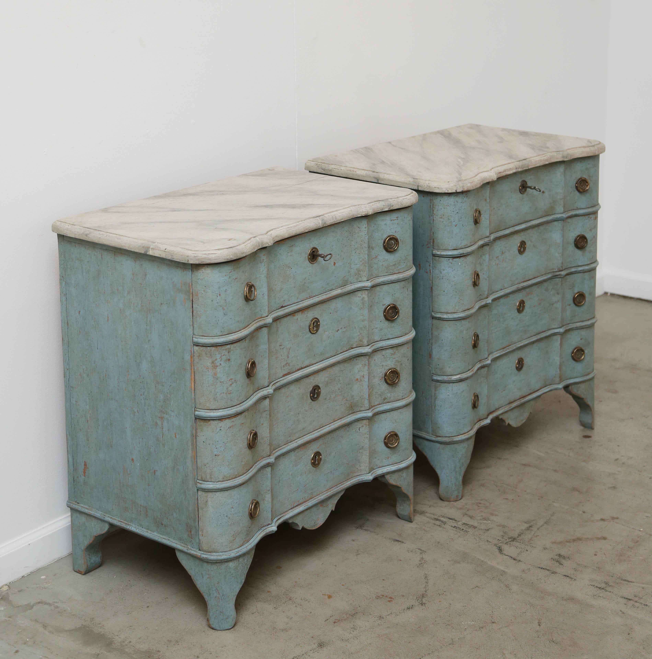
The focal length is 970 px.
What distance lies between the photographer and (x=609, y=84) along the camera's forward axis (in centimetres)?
494

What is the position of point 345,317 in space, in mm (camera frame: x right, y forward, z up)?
(53, 2672, 34)

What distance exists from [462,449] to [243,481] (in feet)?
3.13

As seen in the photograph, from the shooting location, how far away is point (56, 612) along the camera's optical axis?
2.60 metres

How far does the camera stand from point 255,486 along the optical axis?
250 cm

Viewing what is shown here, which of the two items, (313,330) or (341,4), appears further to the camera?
(341,4)

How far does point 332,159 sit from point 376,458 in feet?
3.16

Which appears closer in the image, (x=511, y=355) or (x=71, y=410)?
(x=71, y=410)

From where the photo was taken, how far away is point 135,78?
2816 millimetres

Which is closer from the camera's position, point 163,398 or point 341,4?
point 163,398

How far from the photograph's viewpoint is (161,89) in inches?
114

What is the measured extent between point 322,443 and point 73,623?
2.68ft

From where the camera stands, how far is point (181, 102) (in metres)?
2.97

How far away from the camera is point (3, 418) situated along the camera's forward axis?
270 cm

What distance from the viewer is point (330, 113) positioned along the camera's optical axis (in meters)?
3.51

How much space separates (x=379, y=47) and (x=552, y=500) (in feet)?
5.83

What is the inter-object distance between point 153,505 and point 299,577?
51cm

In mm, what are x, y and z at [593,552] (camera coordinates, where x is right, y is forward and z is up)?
(793, 2859, -661)

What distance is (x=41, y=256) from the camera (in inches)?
106

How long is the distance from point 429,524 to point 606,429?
1009 millimetres

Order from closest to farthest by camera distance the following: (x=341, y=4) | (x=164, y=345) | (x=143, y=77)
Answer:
(x=164, y=345)
(x=143, y=77)
(x=341, y=4)

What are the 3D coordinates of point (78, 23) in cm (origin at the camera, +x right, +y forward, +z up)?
(-68, 264, 84)

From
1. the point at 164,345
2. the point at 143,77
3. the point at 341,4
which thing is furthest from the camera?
the point at 341,4
